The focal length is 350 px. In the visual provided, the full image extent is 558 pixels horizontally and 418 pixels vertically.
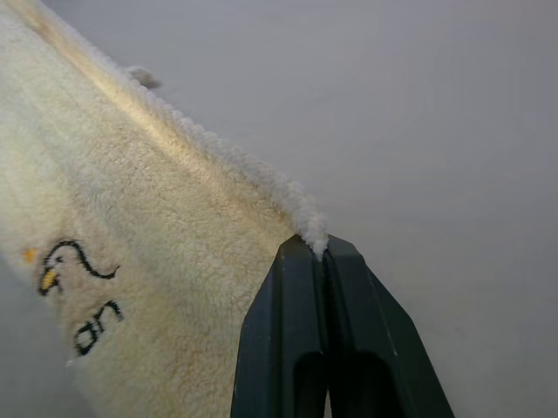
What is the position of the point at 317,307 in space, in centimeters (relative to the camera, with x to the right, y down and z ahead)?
(0.8, 1.9, 6.5)

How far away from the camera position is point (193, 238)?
11.2 centimetres

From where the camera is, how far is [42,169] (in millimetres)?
145

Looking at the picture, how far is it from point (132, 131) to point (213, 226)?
61 mm

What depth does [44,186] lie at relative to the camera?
0.467 feet

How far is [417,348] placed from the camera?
6.0cm

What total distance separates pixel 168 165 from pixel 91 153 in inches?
1.50

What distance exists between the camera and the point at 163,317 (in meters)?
0.109

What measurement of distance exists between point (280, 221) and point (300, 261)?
29mm

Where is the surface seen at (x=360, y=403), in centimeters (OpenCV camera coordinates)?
(1.6, 3.5, 6.1)

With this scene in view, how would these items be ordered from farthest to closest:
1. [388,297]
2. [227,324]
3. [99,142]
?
[99,142] > [227,324] > [388,297]

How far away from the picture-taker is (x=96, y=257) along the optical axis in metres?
0.126

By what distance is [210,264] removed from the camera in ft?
0.348

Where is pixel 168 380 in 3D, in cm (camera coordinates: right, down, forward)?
(-3.1, 5.0, 9.9)

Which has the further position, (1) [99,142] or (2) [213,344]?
(1) [99,142]

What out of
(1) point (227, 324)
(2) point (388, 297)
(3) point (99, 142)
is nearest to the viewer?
(2) point (388, 297)

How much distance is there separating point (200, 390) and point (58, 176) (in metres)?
0.106

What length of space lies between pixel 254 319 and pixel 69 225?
104mm

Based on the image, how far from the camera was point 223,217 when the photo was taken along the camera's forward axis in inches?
4.41

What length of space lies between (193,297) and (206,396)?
0.028 meters

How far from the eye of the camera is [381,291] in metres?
0.069

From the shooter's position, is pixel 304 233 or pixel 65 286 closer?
pixel 304 233
